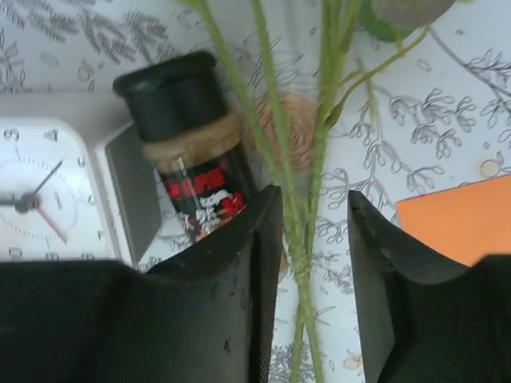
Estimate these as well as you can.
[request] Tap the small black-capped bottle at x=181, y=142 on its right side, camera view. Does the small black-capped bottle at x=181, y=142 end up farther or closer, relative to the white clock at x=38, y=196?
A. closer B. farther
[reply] A.
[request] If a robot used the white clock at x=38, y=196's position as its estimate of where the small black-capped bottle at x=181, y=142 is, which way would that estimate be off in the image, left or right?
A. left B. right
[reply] A.
